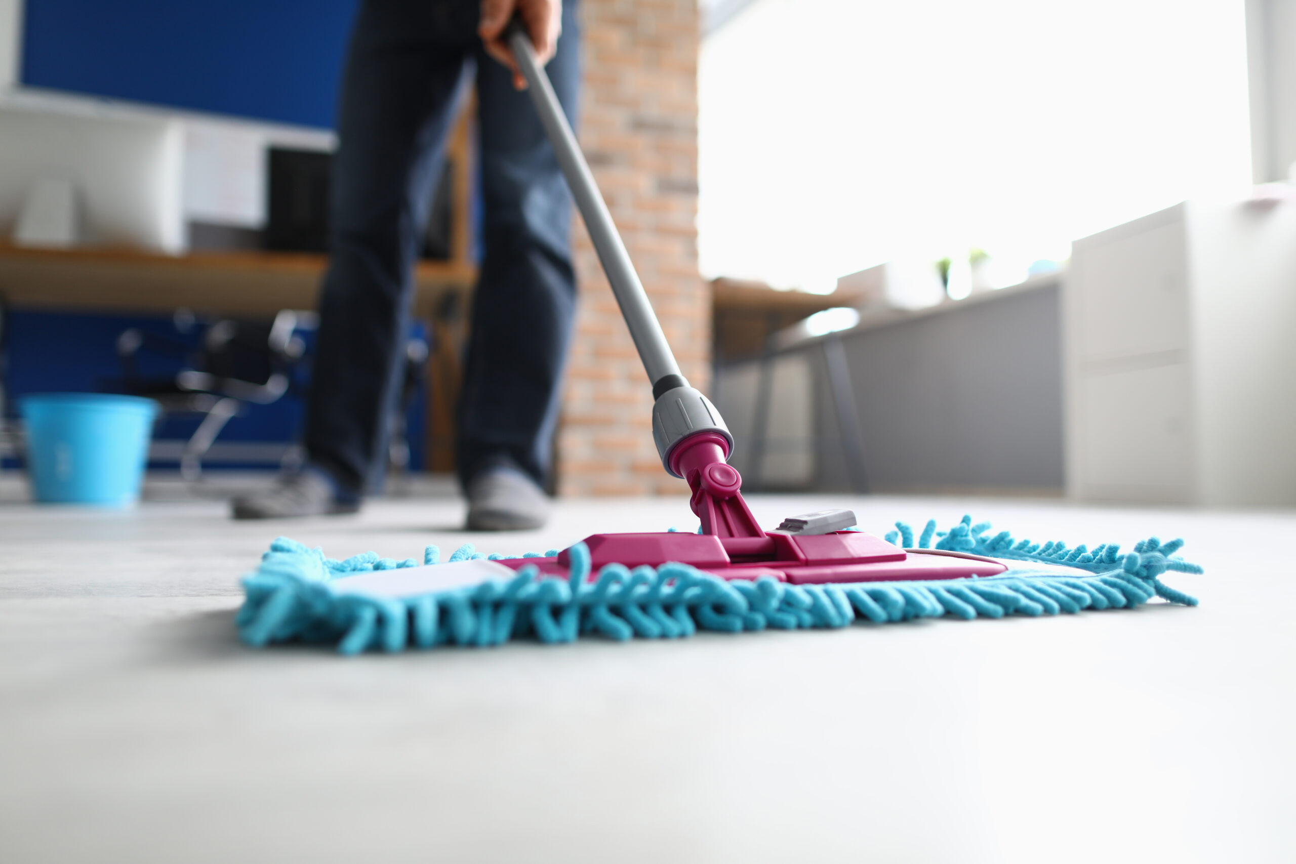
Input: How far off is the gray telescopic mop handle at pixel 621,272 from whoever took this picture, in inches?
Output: Its depth is about 37.5 inches.
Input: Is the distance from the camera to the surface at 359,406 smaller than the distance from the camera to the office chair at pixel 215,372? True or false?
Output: true
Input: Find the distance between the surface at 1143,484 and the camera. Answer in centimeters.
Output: 245.1 centimeters.
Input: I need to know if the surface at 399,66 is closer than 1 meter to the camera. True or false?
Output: false
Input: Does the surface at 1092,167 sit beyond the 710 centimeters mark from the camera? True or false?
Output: false
